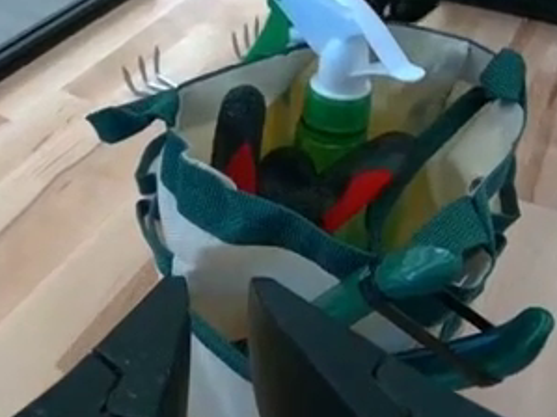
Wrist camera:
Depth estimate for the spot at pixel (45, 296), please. ~33 cm
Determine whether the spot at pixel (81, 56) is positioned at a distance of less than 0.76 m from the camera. Yep
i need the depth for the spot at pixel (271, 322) ~9 cm
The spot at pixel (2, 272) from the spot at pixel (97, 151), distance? ~12 cm
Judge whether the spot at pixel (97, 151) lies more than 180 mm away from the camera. Yep
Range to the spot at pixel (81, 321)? ~32 cm
